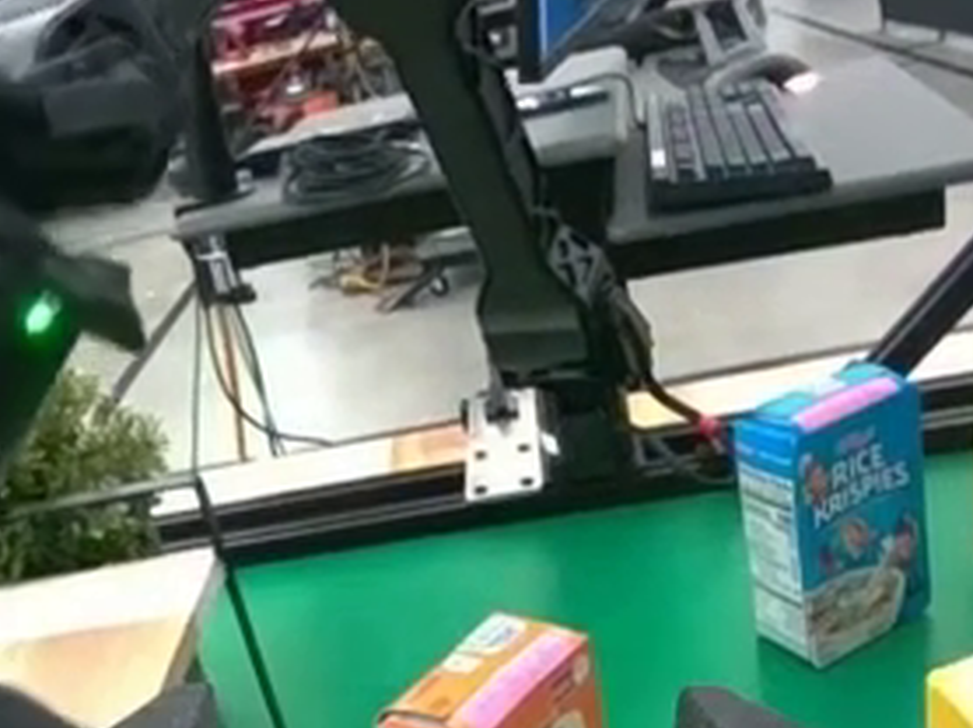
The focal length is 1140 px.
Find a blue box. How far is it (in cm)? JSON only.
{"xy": [831, 456], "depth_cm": 49.2}
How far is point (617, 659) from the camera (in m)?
0.579
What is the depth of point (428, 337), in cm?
365.3
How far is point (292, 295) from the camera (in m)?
4.383
